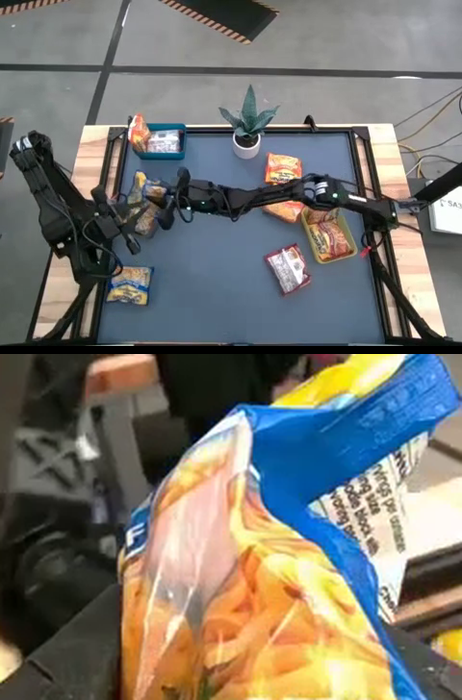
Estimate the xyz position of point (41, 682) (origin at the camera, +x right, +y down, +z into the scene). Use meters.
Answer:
(-0.021, 0.017, 0.069)

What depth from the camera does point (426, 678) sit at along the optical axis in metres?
0.075

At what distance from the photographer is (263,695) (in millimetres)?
64

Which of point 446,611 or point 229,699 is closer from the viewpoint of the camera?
point 229,699

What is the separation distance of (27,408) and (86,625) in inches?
7.82

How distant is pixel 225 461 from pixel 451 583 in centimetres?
33.5

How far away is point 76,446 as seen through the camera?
0.279 meters

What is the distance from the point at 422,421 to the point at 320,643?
0.063m

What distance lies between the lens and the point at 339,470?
110mm

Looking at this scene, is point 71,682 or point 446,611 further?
point 446,611

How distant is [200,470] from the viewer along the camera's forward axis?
0.312 ft

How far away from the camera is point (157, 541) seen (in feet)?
0.302

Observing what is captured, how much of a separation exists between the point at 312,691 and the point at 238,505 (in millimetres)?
30

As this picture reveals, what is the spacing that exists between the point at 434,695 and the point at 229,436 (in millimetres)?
47

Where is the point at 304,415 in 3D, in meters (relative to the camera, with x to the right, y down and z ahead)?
(0.012, -0.018, 0.104)

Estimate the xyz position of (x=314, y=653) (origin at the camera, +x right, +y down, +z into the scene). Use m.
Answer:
(0.008, 0.013, 0.065)

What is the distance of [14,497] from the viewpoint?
0.804 feet

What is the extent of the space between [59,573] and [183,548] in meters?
0.179

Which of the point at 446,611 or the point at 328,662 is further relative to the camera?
the point at 446,611

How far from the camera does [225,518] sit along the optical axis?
3.31 inches

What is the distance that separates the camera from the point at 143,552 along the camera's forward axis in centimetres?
9.5
